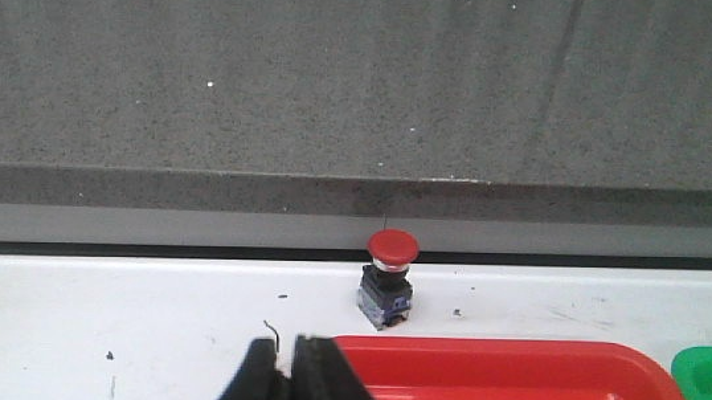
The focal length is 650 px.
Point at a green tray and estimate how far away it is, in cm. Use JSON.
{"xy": [696, 364], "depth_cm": 47.0}
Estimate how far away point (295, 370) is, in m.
0.12
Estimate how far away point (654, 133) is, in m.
0.60
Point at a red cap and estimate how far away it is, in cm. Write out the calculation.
Pixel: (393, 247)
Edge pixels: (373, 234), (414, 260)
Size in the image = √((414 - 373)² + (260 - 234)²) = 49 px
Physical size ≈ 3.8 cm
Distance = focal length × physical size / size in the image = 650 × 3.8 / 49 = 50.4 cm
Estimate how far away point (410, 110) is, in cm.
61.3
